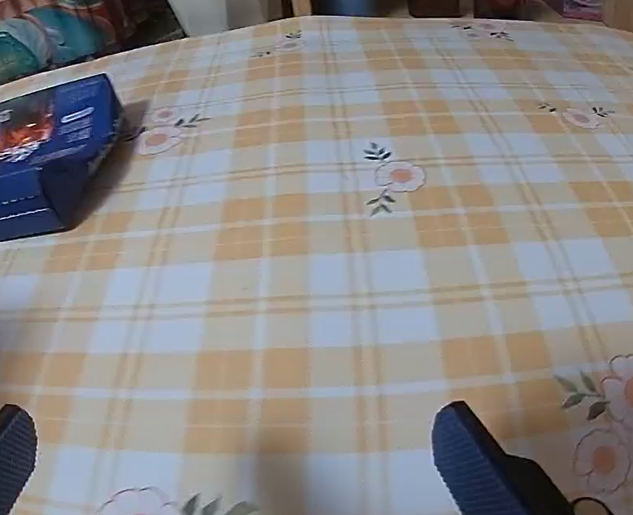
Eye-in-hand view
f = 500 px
Range to the surface at <520, 150>, in centimeters?

29.9 cm

What depth does the camera see the surface at <368, 213> at, in centimeters?

26.6 cm

Which one is farther, camera-wise: the surface at <163, 432> or the surface at <59, 348>?

the surface at <59, 348>

Is the surface at <191, 44> more than 30 cm from where the picture was taken? Reply YES or NO.

YES

Checking: how far is the surface at <365, 353> from my camera right now, in centimeters?

20.6 cm

How much distance lies between the surface at <365, 353> and the surface at <191, 44>, point to point, in centimeters?

41.2 cm

Give me the range from the camera to the surface at <361, 354>. I need it in centimeters.

20.5 cm

